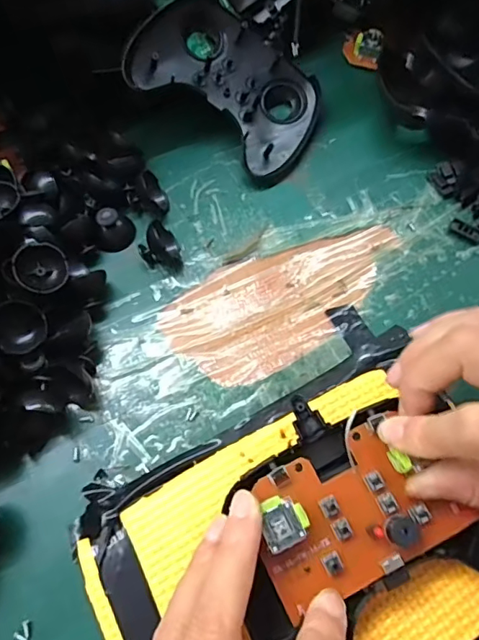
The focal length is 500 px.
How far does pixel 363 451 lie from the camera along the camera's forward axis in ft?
0.731

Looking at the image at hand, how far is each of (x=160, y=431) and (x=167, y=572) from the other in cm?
6.9

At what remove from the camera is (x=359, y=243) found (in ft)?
1.027

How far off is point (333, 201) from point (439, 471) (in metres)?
0.186

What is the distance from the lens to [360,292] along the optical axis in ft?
0.977

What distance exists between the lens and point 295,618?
7.87 inches

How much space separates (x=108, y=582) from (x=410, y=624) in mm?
130

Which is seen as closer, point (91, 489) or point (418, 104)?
point (91, 489)

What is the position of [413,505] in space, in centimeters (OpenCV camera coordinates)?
(7.3, 7.8, 21.2)

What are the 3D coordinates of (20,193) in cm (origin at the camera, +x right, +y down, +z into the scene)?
(-12.8, -7.4, 29.5)

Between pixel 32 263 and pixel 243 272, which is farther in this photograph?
pixel 243 272

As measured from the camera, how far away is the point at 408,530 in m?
0.204

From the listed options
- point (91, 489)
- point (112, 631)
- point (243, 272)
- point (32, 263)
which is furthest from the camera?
point (243, 272)

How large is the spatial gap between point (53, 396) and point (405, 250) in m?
0.219

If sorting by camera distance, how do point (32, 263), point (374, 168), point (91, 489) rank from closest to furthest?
point (91, 489) < point (32, 263) < point (374, 168)

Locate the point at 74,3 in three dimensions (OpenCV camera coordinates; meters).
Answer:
(-0.104, -0.199, 0.319)

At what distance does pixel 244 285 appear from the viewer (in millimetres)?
302

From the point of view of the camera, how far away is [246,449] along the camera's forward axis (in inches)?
9.60

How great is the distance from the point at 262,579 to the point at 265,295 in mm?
152

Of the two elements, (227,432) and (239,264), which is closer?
(227,432)

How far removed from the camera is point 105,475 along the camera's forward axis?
0.254m

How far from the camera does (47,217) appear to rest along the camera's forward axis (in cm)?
29.6

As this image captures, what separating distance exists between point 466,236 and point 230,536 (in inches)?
8.99
